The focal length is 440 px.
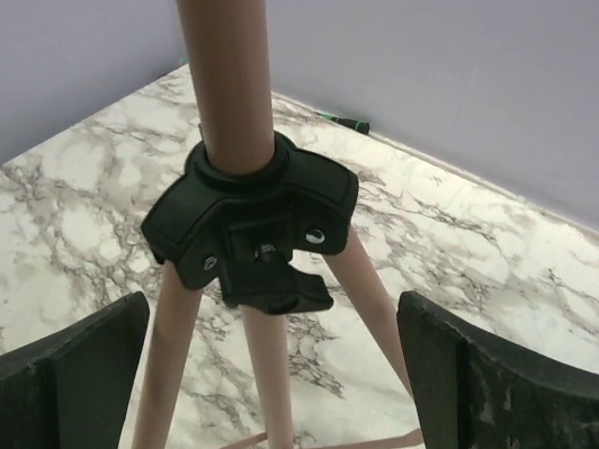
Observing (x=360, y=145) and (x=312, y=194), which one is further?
(x=360, y=145)

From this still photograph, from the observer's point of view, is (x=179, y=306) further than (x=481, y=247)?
No

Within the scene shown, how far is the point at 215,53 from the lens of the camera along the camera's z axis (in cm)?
9.7

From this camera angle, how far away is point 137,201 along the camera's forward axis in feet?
1.777

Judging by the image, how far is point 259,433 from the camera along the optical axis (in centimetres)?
35.5

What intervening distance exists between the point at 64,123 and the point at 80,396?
69.4 centimetres

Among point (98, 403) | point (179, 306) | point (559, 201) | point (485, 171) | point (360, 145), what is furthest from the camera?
point (360, 145)

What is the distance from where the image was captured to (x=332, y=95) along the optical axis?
65.5 centimetres

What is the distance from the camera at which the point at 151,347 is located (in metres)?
0.145

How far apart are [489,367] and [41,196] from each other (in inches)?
23.52

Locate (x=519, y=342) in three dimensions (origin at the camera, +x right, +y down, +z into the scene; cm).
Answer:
(20.6, 11.1, 41.0)

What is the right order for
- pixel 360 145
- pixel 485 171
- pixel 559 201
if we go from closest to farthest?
pixel 559 201 < pixel 485 171 < pixel 360 145

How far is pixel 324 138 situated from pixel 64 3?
1.348 feet

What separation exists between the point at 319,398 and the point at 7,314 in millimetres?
325

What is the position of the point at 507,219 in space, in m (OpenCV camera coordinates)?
(0.241, -0.005, 0.517)

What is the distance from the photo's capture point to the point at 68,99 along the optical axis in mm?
675

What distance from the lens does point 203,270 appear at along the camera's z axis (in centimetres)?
12.6

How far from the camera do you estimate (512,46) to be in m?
0.467

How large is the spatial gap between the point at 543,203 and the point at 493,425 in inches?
20.71

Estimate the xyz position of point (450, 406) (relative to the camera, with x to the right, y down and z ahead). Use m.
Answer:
(0.034, 0.042, 0.099)

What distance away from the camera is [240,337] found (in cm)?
41.6

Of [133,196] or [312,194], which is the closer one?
[312,194]

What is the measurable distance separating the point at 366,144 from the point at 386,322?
1.564 ft
